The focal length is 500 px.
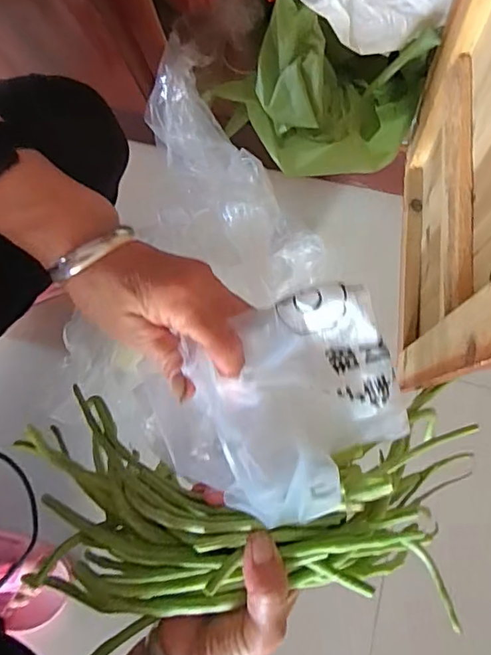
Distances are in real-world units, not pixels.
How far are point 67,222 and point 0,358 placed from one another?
0.450 meters

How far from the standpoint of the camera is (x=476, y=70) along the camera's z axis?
328mm

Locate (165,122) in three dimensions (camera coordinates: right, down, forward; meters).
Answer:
(-0.079, -0.207, 0.494)

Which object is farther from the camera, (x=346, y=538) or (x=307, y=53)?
(x=307, y=53)

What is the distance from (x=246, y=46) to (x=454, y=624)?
59.3 centimetres

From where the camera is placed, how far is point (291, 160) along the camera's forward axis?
18.91 inches

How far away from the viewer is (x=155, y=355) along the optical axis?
29.3cm

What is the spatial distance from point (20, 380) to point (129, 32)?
44.1 cm

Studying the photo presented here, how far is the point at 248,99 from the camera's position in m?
0.526

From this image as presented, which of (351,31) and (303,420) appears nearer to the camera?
(303,420)

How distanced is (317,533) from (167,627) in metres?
0.105

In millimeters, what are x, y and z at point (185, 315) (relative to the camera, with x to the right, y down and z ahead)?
(-32, -8, 279)

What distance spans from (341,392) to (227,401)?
0.067 m

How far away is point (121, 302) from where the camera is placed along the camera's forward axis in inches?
11.36

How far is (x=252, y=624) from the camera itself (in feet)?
0.968

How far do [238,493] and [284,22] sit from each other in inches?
14.70

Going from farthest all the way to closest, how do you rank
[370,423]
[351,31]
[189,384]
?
[351,31] > [370,423] > [189,384]

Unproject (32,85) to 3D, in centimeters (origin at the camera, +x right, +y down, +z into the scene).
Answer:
(-15.4, -17.7, 36.5)

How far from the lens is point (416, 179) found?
521 millimetres

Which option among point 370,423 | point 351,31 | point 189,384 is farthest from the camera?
point 351,31

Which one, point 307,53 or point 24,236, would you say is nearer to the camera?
point 24,236

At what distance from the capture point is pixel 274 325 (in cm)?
28.5

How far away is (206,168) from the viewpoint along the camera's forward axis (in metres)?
0.526
